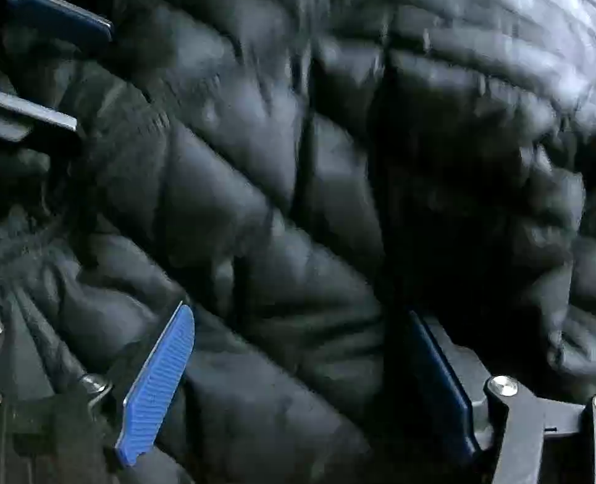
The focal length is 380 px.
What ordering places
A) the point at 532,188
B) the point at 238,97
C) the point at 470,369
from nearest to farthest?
1. the point at 470,369
2. the point at 532,188
3. the point at 238,97

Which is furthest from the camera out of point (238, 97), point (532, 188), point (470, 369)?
point (238, 97)

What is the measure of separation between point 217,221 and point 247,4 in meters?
0.097

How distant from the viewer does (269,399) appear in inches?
4.50

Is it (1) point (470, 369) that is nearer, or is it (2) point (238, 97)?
(1) point (470, 369)

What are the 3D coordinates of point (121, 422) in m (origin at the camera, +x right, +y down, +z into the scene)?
(-0.036, 0.038, 0.066)

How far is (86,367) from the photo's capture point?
0.381 feet

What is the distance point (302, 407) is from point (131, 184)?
0.096 meters

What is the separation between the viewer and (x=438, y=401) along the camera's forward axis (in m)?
0.084

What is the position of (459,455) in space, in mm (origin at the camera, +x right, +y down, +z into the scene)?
(33, 45, 65)

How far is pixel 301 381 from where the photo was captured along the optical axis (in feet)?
0.389

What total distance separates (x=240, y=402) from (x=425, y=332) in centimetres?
6.1

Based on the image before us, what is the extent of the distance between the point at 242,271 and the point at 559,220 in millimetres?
104

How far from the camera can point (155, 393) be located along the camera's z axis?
0.281 ft

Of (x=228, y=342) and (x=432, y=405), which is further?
(x=228, y=342)

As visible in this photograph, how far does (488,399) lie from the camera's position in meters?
0.072

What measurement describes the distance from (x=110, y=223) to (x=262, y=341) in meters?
0.071

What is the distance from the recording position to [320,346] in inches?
4.74

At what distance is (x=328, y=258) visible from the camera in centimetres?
12.5

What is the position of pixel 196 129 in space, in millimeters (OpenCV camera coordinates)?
(-36, -39, 127)

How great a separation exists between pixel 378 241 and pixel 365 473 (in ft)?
0.253

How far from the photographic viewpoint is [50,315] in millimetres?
122
